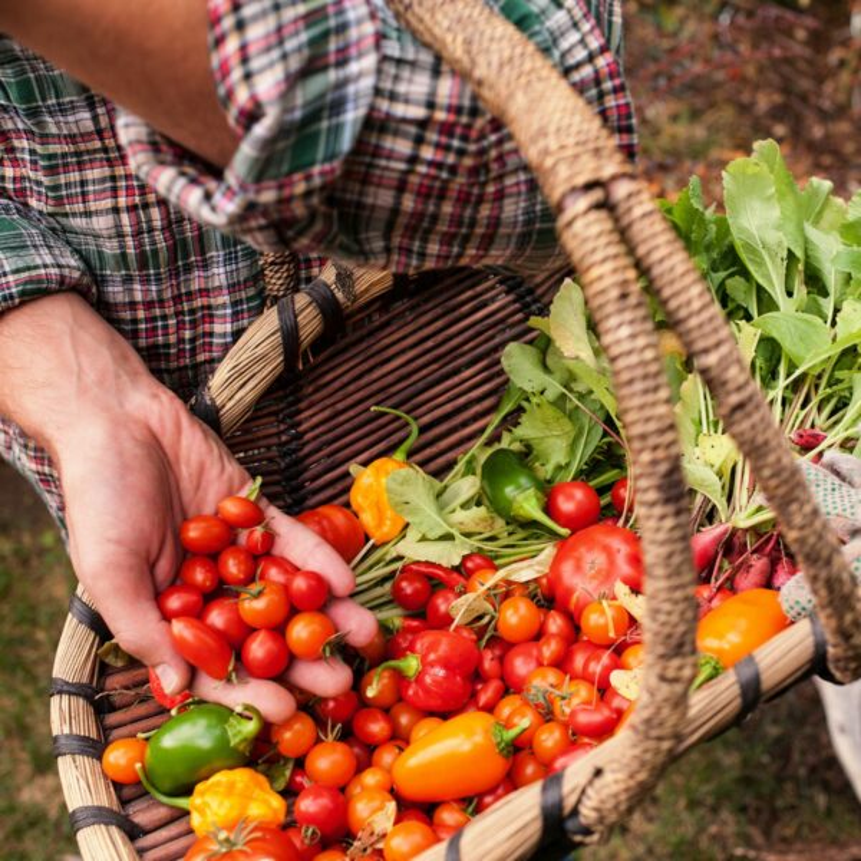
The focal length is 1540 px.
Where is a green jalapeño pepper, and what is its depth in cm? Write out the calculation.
Position in the image: (200, 745)
Edges: (147, 774), (260, 715)
Size in the image = sqrt((260 - 147)^2 + (774 - 715)^2) = 127 px
Physical size: about 5.9 cm
Depth = focal length * physical size / size in the image = 1540 * 5.9 / 127 = 71.5 cm
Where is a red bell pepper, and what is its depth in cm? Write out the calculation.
Position in the image: (435, 672)
Edges: (370, 695), (478, 655)
Size in the image = sqrt((478 - 370)^2 + (695 - 655)^2) = 115 px
Physical size: about 5.4 cm
Depth = focal length * physical size / size in the image = 1540 * 5.4 / 115 = 72.3 cm
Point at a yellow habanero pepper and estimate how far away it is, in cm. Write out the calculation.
Position in the image: (376, 487)
Edges: (370, 538), (399, 412)
Size in the image = sqrt((399 - 370)^2 + (538 - 412)^2) = 129 px
Physical size: about 6.7 cm
Depth = focal length * physical size / size in the image = 1540 * 6.7 / 129 = 80.0 cm
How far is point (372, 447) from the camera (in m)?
0.822
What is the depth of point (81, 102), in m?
0.771
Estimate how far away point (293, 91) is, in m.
0.565
